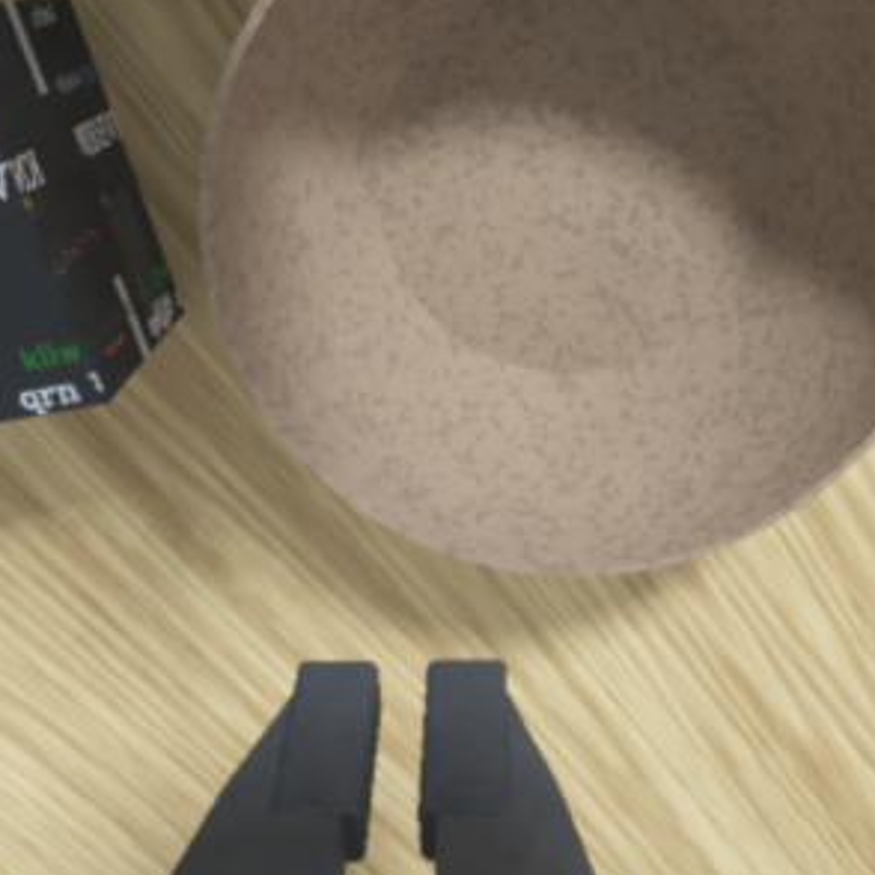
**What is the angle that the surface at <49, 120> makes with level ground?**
90 deg

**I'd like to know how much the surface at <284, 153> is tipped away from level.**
64 deg

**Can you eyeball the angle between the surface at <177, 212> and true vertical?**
90 deg

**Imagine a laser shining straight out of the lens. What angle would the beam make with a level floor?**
62 deg

